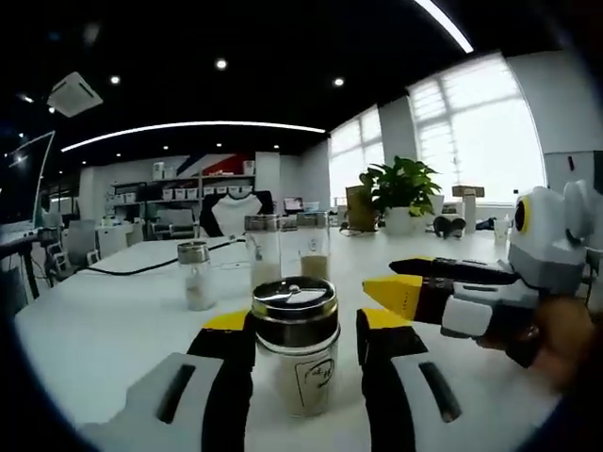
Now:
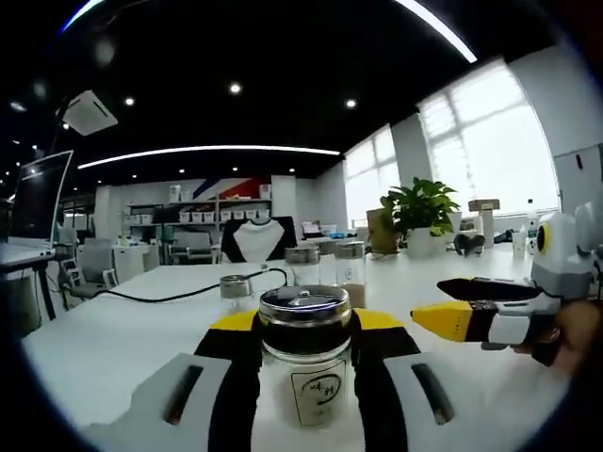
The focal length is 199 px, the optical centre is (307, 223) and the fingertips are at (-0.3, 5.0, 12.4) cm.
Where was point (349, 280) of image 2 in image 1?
[313, 251]
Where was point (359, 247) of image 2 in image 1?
[321, 216]
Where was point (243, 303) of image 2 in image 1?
[202, 271]
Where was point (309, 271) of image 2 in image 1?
[270, 240]
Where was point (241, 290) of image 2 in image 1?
[198, 255]
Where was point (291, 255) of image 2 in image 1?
[251, 222]
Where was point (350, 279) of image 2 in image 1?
[314, 250]
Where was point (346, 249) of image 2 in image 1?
[308, 217]
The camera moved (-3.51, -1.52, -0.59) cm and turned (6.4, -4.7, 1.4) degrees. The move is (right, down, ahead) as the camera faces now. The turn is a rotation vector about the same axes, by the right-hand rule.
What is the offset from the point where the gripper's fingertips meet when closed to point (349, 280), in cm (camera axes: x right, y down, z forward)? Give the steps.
Same point in image 1: (313, 251)
Lens distortion: too large to triangulate
Depth ≈ 31.6 cm
Right of the camera ≈ 6.8 cm
Down from the camera ≈ 9.4 cm
From the fingertips = (right, down, depth) - fingertips = (6.8, 9.4, 31.6) - (-0.3, 5.0, 12.4) = (7.1, 4.4, 19.2) cm
If I closed now, would that point be between the fingertips? no
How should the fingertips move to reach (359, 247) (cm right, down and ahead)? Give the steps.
Same point in image 1: (321, 216)
Lens distortion: too large to triangulate
Depth ≈ 32.1 cm
Right of the camera ≈ 8.6 cm
Down from the camera ≈ 3.9 cm
From the fingertips = (right, down, depth) - fingertips = (8.6, 3.9, 32.1) - (-0.3, 5.0, 12.4) = (8.9, -1.1, 19.7) cm
If I closed now, would that point be between the fingertips? no
